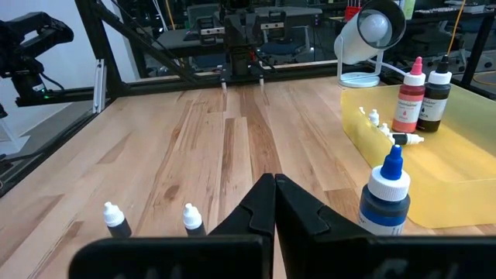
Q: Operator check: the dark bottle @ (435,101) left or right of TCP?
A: Right.
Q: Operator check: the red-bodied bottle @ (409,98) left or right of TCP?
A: Right.
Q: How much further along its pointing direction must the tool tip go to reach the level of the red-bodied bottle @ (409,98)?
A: About 29.2 centimeters.
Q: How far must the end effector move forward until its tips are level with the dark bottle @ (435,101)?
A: About 29.0 centimeters.
